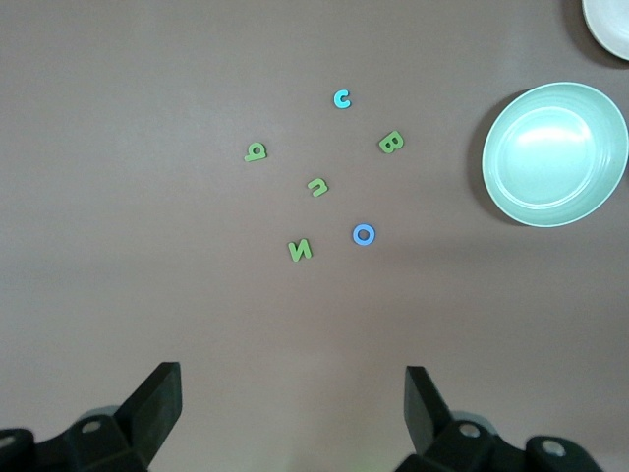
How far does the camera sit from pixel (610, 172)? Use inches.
21.0 inches
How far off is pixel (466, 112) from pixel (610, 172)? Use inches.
8.6 inches
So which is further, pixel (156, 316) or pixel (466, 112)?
Pixel (156, 316)
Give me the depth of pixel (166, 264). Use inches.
24.4 inches
